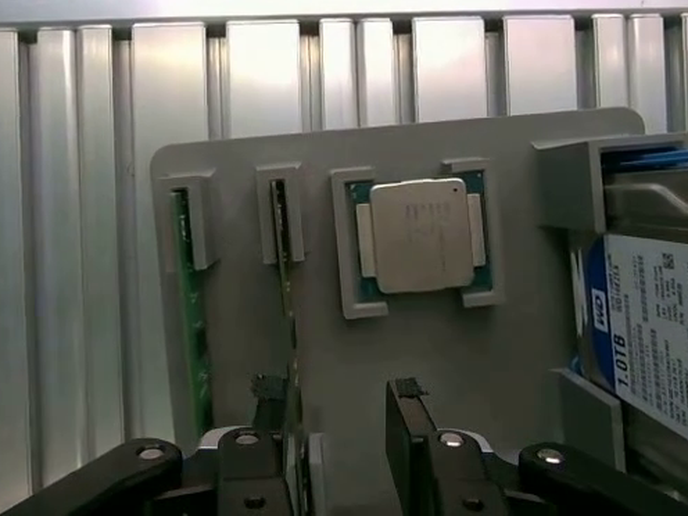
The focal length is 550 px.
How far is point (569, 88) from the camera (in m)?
0.235
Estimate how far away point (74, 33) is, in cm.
23.1
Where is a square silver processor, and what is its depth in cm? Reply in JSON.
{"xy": [420, 217], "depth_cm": 21.2}
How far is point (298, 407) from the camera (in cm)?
21.8
